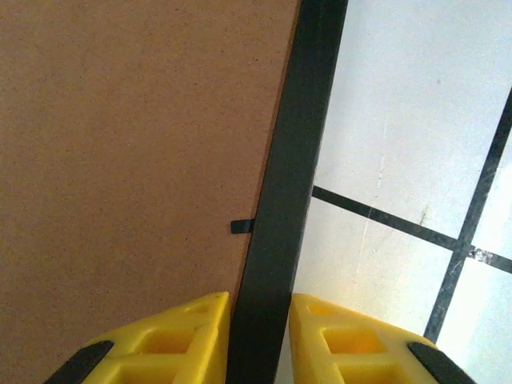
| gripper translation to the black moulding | 1 cm right; 3 cm up; 2 cm forward |
